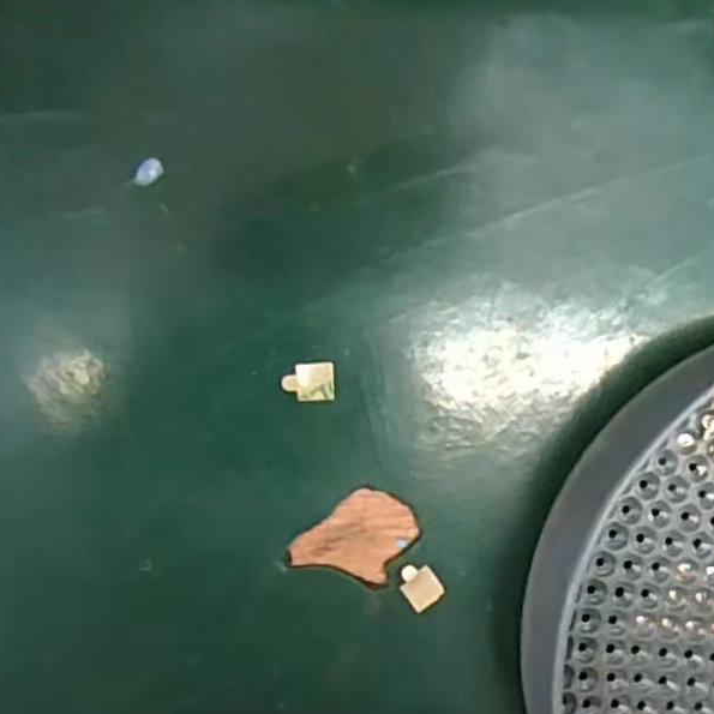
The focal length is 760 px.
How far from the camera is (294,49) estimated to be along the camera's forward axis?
0.124 metres

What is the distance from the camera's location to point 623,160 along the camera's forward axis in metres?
0.132

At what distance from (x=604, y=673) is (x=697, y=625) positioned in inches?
0.73

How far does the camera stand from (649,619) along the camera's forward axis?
130 millimetres

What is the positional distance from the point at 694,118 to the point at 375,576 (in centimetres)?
9.9

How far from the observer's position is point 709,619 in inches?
5.12

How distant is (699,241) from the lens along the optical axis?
0.135m

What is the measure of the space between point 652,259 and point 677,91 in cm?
2.9

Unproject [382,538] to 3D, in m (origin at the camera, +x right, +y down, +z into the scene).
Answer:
(0.005, 0.032, 0.133)

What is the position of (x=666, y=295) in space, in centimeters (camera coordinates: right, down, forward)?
(5.6, -1.1, 13.5)

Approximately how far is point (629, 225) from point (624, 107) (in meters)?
0.020

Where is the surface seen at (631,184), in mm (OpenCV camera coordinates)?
(48, -30, 132)

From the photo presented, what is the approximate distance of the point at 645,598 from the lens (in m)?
0.129

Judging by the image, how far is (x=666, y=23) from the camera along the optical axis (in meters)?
0.130

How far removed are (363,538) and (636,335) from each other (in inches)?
2.38

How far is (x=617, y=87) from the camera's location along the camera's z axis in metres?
0.130

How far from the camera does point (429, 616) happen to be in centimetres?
13.5

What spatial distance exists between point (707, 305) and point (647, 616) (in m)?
0.056
